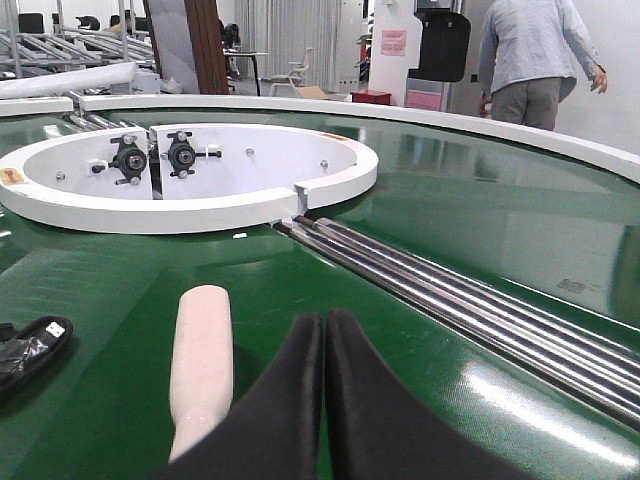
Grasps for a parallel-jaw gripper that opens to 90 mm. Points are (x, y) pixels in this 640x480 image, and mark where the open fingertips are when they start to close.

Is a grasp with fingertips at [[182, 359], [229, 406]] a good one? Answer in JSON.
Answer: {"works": false, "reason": "too_narrow"}

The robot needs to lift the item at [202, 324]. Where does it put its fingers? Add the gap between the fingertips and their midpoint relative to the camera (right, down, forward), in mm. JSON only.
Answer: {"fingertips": [[156, 390], [250, 379]], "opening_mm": 61, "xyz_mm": [-77, 108, 331]}

